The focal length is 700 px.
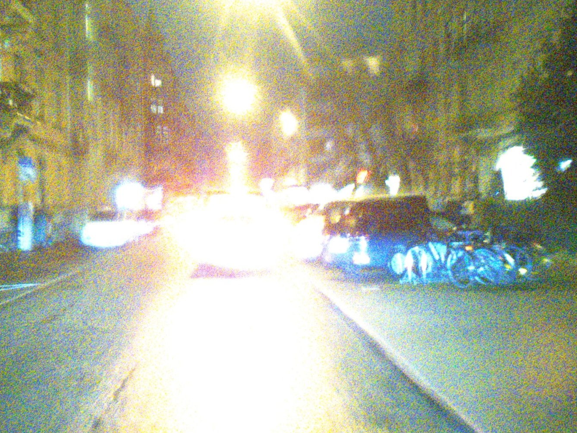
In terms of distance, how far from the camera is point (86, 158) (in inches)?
1450

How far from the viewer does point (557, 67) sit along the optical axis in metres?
18.2

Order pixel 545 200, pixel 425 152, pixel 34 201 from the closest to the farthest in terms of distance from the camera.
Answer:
1. pixel 545 200
2. pixel 34 201
3. pixel 425 152

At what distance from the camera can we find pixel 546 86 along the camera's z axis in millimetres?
18237

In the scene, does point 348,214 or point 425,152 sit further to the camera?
point 425,152

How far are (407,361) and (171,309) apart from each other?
4.29 metres

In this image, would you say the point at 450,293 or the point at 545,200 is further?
the point at 545,200

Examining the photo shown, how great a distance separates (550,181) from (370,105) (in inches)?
760

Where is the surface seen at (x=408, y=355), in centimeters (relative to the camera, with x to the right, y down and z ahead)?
(127, 141, 751)

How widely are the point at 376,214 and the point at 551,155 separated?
5.88m

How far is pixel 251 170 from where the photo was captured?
50837 millimetres

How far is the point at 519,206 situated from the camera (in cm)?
2427

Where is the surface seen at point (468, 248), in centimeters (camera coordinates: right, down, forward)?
(322, 55, 1275)

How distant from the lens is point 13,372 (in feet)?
20.6

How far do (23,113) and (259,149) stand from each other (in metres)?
28.5

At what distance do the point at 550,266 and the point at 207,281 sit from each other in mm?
7187

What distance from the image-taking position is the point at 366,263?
48.3 ft

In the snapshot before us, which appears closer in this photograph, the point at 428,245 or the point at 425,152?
the point at 428,245

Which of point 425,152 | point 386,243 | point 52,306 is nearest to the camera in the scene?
point 52,306

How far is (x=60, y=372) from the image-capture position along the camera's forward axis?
6542mm

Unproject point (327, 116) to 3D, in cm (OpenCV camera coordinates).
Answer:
(433, -1074, 7965)

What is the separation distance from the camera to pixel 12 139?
2356 centimetres

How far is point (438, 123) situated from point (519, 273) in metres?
29.4
